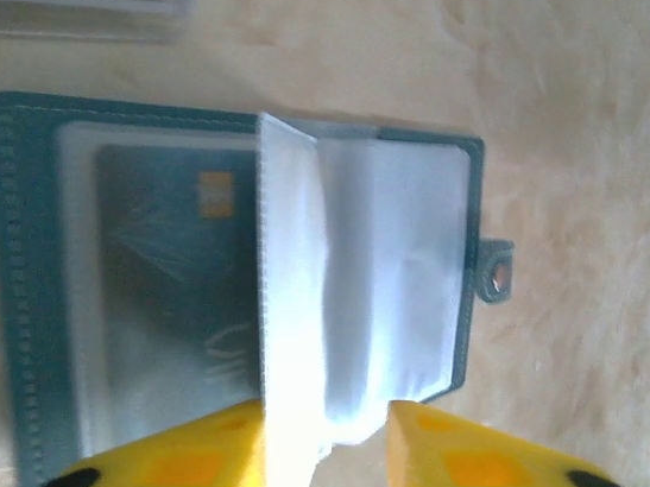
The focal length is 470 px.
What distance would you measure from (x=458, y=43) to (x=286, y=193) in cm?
10.2

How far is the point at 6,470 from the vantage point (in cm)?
9.8

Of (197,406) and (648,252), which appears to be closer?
(197,406)

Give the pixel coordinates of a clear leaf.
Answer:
(301, 272)

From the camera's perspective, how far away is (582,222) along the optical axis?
0.26 meters

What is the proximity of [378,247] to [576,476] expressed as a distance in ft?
0.28

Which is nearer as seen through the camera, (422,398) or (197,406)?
(197,406)

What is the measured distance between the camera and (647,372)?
386 millimetres

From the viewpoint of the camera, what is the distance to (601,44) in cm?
24.8

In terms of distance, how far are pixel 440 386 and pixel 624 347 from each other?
23.8 centimetres

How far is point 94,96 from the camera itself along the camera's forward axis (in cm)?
10.0

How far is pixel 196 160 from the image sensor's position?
107 mm

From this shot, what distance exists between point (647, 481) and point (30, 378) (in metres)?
0.54

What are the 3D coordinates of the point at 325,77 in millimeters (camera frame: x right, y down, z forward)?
(0, -48, 137)

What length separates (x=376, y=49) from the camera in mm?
148

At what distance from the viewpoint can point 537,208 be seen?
0.23 meters

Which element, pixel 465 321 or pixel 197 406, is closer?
pixel 197 406

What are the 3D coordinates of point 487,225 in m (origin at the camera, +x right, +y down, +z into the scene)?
(0.070, -0.008, 0.202)
